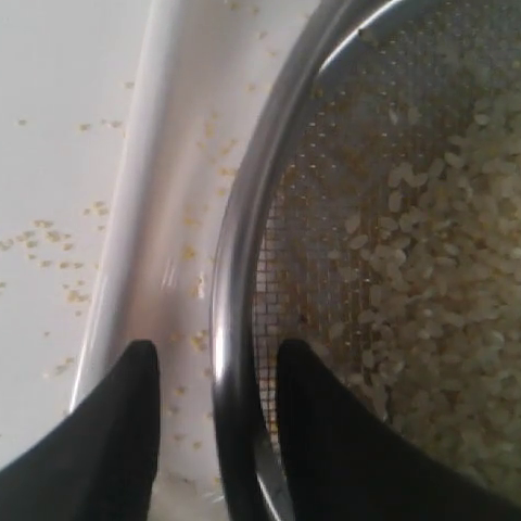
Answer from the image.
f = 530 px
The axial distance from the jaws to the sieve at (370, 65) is 3.6cm.
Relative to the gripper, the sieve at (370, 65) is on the right.
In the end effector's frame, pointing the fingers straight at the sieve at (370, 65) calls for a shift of 3.8cm to the right and 6.5cm up.
